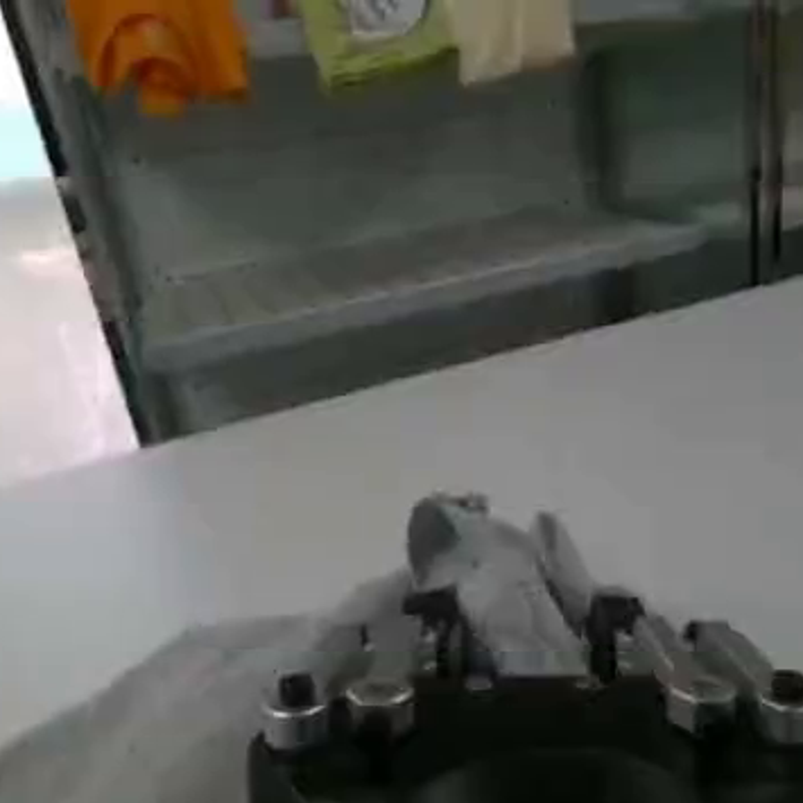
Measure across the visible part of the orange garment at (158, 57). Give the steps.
Physical span ≈ 18.3 cm
Edges: (82, 57), (245, 57)
Apparent span = 245 − 82 = 163 px
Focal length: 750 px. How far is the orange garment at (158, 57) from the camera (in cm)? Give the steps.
Depth = focal length × physical span / apparent span = 750 × 18.3 / 163 = 84.2 cm
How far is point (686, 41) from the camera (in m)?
1.399
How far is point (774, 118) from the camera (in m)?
1.120
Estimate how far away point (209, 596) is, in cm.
32.9
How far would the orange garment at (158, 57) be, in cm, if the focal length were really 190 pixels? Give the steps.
Depth = focal length × physical span / apparent span = 190 × 18.3 / 163 = 21.3 cm
